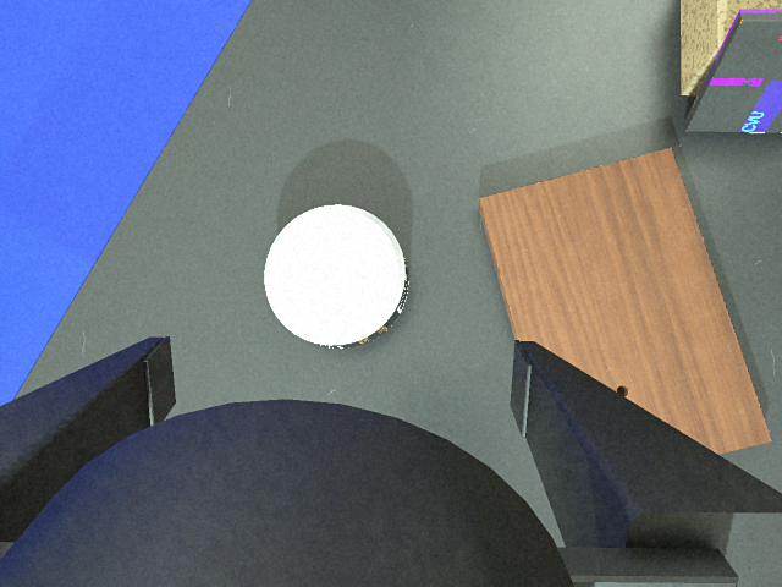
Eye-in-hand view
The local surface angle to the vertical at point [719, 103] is 16°.
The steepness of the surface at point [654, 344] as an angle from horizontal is 0°.
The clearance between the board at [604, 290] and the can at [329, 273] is 53 mm.
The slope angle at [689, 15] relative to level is 90°.
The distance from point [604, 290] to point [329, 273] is 163 mm.
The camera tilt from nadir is 11°.
